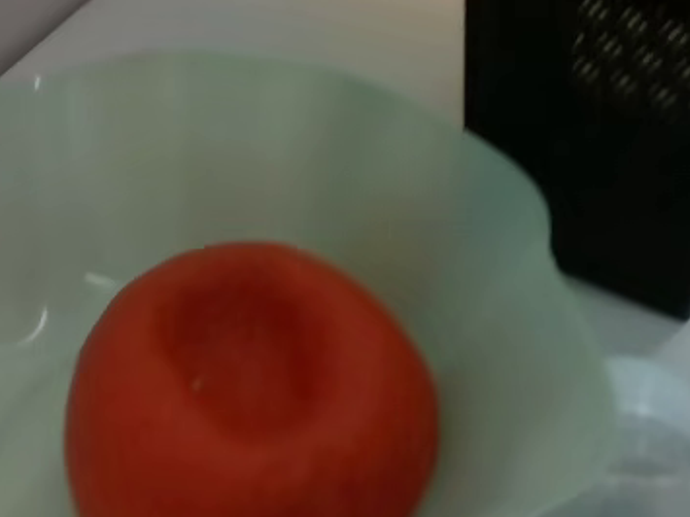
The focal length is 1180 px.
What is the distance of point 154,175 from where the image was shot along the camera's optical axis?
0.345m

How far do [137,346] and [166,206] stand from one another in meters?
0.096

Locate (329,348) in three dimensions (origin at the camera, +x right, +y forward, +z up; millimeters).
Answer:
(-3, 263, -20)

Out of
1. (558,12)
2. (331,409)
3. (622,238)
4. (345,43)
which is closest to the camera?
(331,409)

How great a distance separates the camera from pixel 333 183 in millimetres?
331

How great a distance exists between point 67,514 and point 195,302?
0.236 feet

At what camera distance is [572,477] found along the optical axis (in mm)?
241

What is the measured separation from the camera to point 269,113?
339 mm

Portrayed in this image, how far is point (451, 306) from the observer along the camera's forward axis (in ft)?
0.974

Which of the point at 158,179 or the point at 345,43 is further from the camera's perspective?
the point at 345,43

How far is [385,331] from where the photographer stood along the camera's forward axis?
0.892 ft

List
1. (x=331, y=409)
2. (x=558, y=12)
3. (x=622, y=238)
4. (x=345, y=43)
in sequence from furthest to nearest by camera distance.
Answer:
1. (x=345, y=43)
2. (x=622, y=238)
3. (x=558, y=12)
4. (x=331, y=409)

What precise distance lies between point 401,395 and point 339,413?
0.057ft

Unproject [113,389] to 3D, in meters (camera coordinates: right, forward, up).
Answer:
(-0.049, 0.253, -0.028)

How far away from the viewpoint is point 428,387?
0.278m

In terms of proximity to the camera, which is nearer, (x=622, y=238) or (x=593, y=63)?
(x=593, y=63)

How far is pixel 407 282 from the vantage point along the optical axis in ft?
1.035

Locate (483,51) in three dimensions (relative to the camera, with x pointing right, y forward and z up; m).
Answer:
(0.036, 0.306, 0.054)

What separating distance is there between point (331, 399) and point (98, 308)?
114 millimetres

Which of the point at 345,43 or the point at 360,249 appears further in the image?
the point at 345,43

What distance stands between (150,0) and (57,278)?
0.159m

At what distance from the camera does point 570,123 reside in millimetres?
306

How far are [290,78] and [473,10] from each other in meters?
0.064
